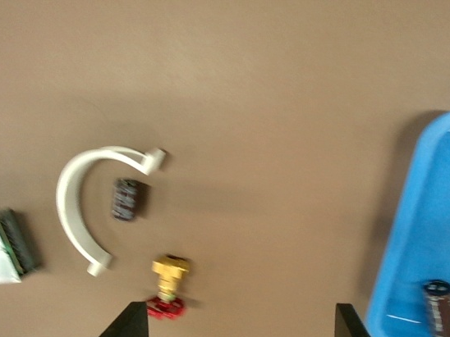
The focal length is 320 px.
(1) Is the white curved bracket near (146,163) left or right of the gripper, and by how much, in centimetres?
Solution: Left by 11.7 centimetres.
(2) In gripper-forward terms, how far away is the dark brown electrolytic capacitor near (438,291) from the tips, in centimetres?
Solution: Approx. 16.3 centimetres.
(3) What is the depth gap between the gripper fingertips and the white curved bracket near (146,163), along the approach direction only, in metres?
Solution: Approx. 0.195 metres.
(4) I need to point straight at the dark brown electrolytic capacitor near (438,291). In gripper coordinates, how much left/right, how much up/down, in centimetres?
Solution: Right by 19.5 centimetres / down by 4.8 centimetres.
